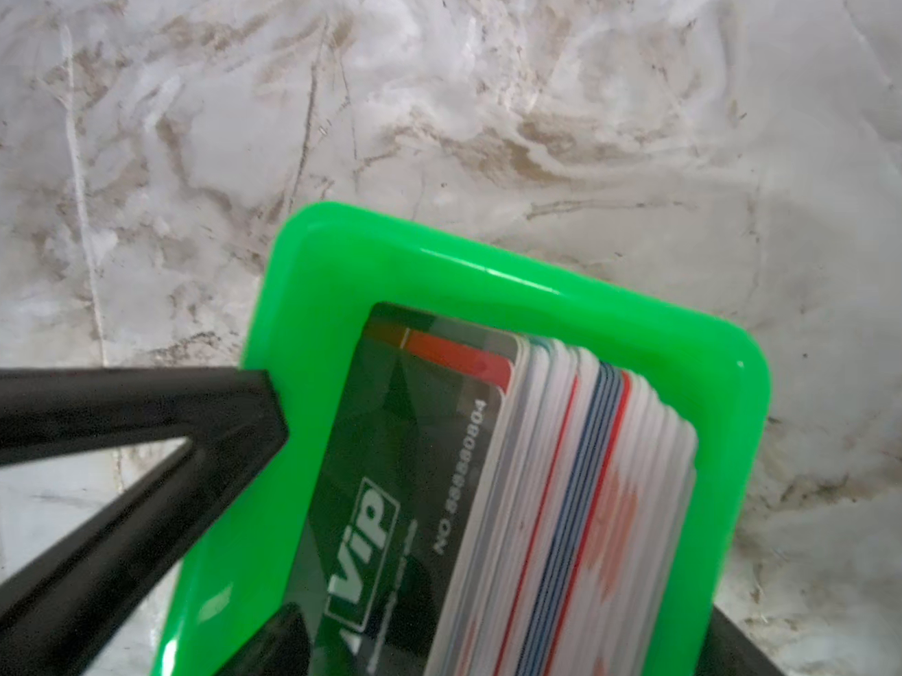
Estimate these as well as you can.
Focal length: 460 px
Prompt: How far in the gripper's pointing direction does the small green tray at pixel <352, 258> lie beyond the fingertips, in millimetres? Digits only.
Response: 31

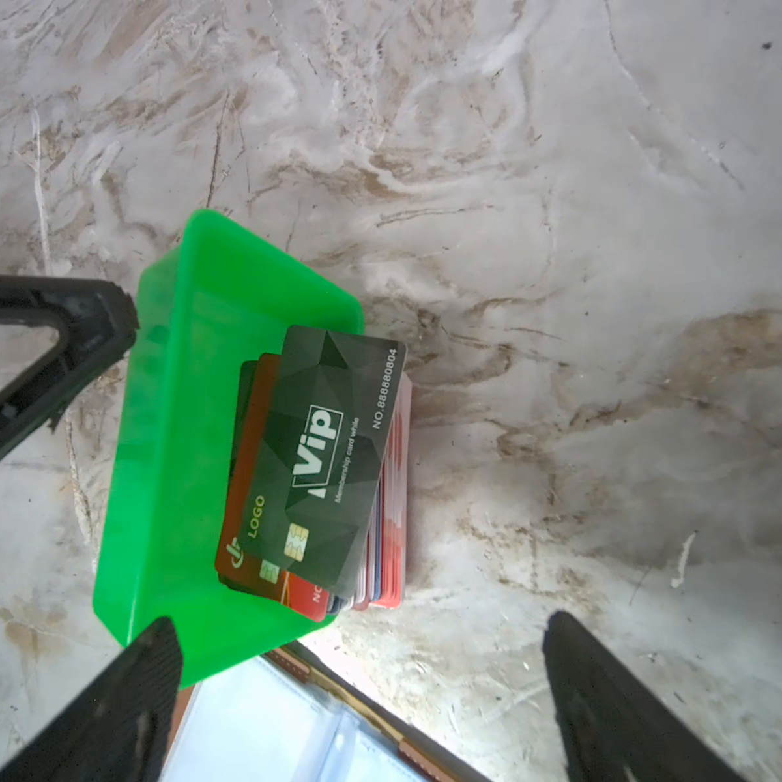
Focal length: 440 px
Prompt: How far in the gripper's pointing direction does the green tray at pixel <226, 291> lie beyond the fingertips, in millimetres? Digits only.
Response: 97

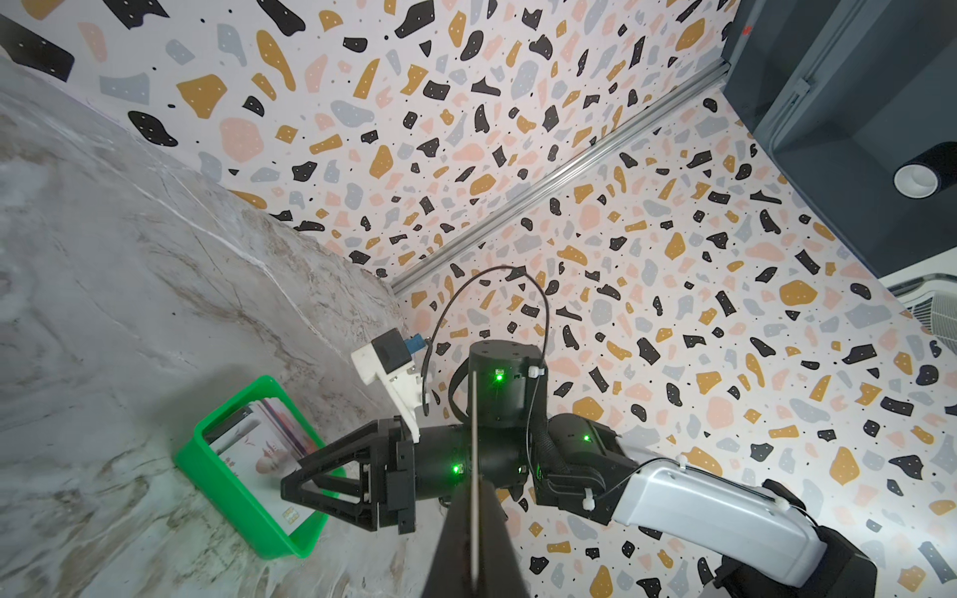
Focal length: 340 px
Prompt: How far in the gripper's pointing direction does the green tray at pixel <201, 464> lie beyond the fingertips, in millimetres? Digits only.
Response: 117

